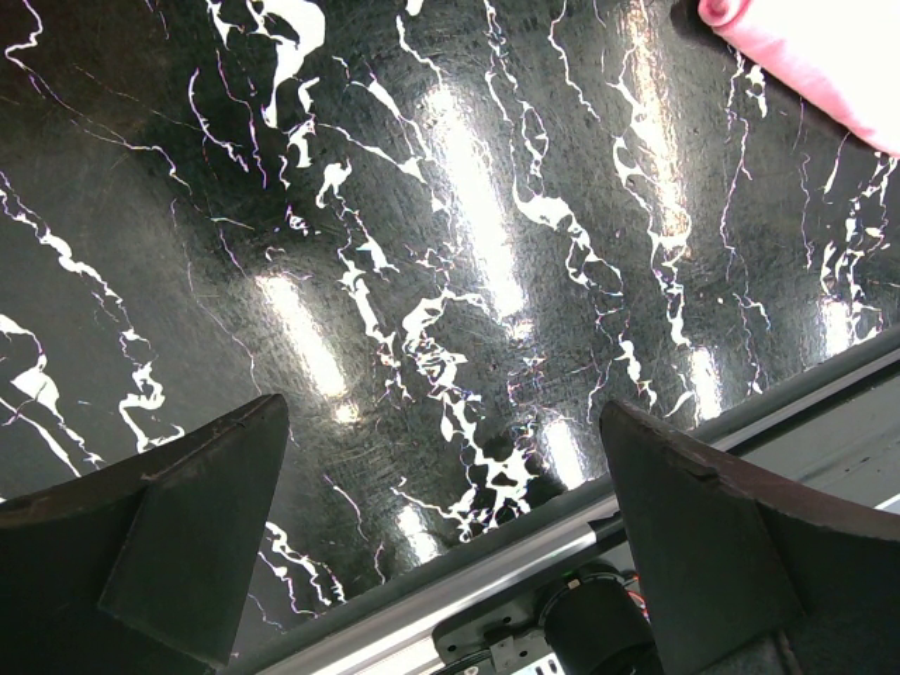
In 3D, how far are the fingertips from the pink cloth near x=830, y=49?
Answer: About 26.3 cm
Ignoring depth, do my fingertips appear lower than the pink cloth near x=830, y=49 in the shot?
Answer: Yes
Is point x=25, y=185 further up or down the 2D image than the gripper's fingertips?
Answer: Up
